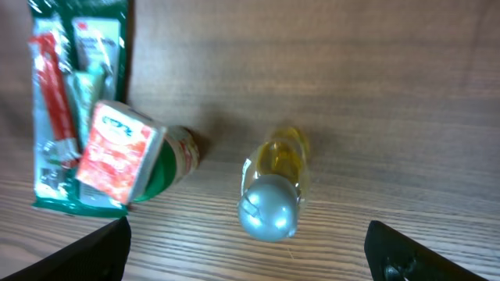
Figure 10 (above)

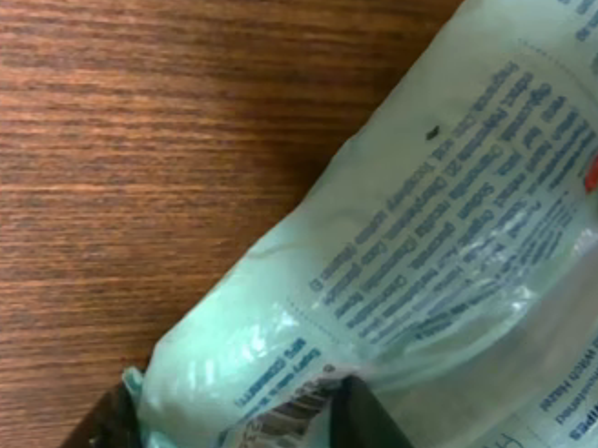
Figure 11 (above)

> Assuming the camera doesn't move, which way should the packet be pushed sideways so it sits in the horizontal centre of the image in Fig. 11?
left
